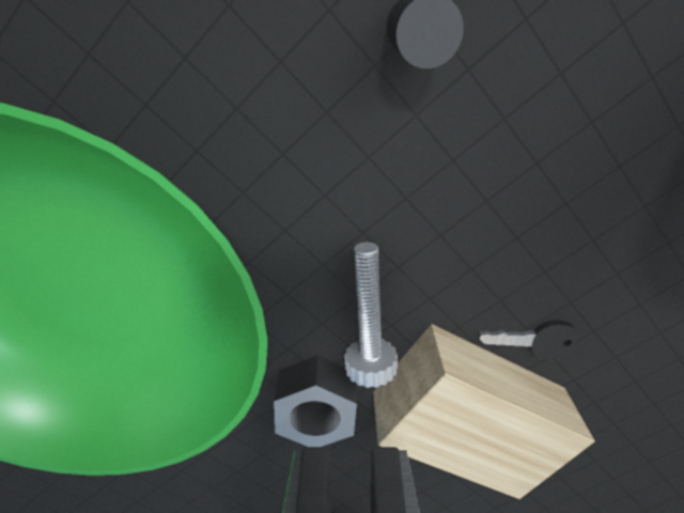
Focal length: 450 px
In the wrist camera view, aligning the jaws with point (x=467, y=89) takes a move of 41 mm right and 71 mm up.
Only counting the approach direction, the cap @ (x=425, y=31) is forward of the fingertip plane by 70 mm.
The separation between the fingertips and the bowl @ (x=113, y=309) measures 144 mm.
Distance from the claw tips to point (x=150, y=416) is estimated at 143 mm.
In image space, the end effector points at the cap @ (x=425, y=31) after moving up.
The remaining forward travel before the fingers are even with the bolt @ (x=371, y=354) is 85 mm.
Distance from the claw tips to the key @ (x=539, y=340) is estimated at 140 mm.
